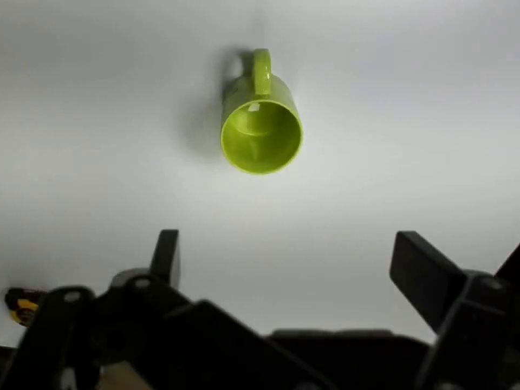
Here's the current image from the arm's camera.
Does the mug at (260, 138) fit in 10cm of space side to side? Yes
I'd like the distance from the camera to the mug at (260, 138). (in cm) 50.0
Can u tell how long the mug at (260, 138) is
(in cm) 14.3
